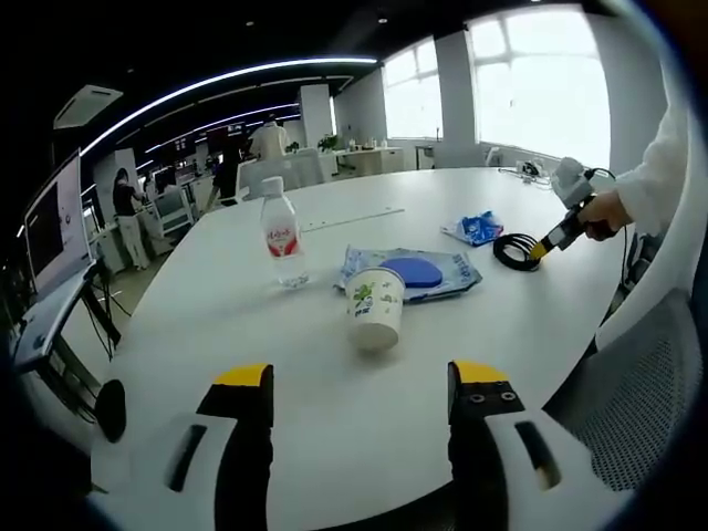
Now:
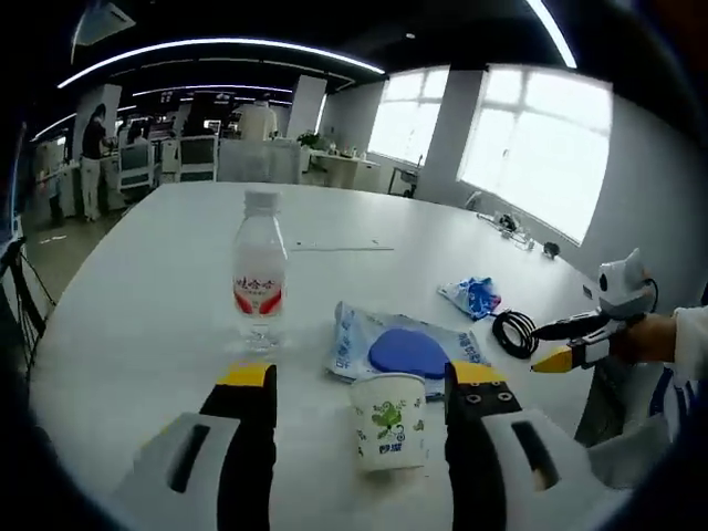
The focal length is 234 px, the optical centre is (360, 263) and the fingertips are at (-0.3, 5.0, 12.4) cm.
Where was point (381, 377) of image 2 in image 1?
[361, 272]
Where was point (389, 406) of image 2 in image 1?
[364, 287]
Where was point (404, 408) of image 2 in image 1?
[374, 286]
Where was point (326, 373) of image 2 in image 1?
[335, 291]
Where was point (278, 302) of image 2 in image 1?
[295, 245]
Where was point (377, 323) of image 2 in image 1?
[381, 257]
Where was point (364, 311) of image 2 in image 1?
[371, 251]
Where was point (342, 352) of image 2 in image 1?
[348, 275]
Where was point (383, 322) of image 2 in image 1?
[385, 255]
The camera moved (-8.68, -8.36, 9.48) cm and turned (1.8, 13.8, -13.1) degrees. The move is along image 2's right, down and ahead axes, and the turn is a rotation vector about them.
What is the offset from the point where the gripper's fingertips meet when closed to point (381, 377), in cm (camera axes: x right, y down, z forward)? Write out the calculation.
In image 1: (361, 272)
Lens distortion: too large to triangulate
Depth by eye ≈ 17.9 cm
Right of the camera ≈ 1.7 cm
Down from the camera ≈ 9.6 cm
Offset = (right, down, depth) − fingertips = (1.7, 9.6, 17.9) − (-0.3, 5.0, 12.4) = (2.0, 4.6, 5.5) cm
Is that point where the fingertips would close? no
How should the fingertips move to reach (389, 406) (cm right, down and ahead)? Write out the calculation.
In image 1: (364, 287)
Lens distortion: too large to triangulate
Depth by eye ≈ 15.7 cm
Right of the camera ≈ 2.3 cm
Down from the camera ≈ 11.2 cm
Offset = (right, down, depth) − fingertips = (2.3, 11.2, 15.7) − (-0.3, 5.0, 12.4) = (2.6, 6.2, 3.3) cm
Is that point where the fingertips would close? no
